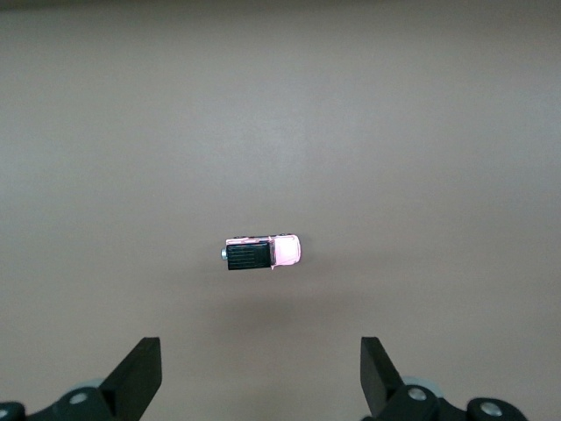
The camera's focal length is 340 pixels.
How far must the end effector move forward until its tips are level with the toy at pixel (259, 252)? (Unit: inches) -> roughly 15.6 inches
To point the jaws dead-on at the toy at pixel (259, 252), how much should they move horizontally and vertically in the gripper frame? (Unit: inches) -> left 1.1 inches, down 1.4 inches
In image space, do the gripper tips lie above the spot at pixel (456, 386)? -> yes
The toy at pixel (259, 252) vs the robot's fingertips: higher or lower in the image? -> higher
